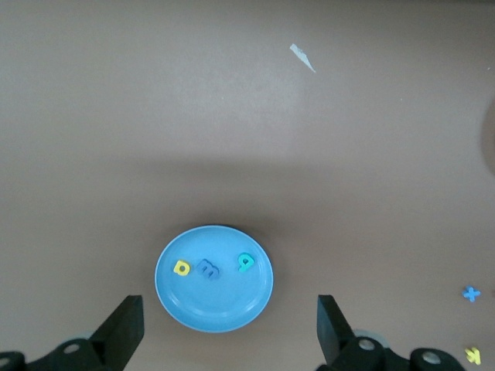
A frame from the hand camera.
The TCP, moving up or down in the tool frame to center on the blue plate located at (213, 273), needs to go 11.6 centimeters down.
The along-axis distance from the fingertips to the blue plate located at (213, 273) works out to 34.5 centimeters.
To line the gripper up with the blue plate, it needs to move 5.3 centimeters left.
